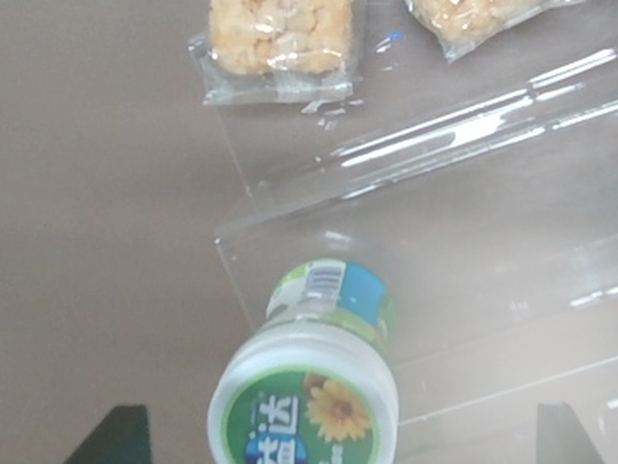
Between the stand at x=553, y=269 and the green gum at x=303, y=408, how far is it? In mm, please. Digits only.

200

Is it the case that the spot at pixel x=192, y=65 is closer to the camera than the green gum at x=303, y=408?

No

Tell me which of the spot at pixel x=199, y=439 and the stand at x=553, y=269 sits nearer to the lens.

stand at x=553, y=269

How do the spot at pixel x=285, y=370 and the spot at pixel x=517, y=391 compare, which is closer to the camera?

spot at pixel x=285, y=370

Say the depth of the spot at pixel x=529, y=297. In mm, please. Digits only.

345

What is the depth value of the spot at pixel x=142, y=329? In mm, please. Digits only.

387

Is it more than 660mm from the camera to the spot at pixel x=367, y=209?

No

